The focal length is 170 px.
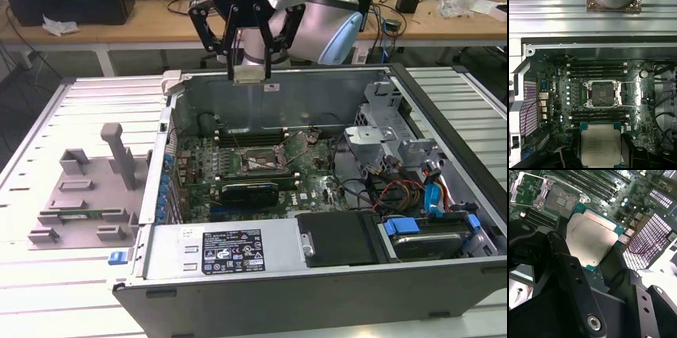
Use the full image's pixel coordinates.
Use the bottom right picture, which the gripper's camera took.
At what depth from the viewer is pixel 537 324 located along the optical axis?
6.1 centimetres

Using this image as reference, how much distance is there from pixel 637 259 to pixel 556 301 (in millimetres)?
253

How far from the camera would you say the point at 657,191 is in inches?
12.38

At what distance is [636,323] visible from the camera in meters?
0.080

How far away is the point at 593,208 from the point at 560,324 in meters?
0.318

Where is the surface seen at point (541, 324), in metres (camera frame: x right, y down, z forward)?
(-0.019, 0.026, 0.062)

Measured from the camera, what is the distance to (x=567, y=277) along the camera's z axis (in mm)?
78

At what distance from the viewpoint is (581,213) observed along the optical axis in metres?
0.136

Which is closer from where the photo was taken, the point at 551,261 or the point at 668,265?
the point at 551,261

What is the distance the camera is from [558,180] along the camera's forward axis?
32.3 cm

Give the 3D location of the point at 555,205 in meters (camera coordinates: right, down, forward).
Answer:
(-0.077, -0.101, 0.349)

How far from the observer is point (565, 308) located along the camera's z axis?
0.233 feet

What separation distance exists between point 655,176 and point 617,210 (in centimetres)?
9.4

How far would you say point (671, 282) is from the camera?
1.673 feet

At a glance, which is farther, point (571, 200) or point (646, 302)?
point (571, 200)

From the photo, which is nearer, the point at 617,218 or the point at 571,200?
the point at 571,200
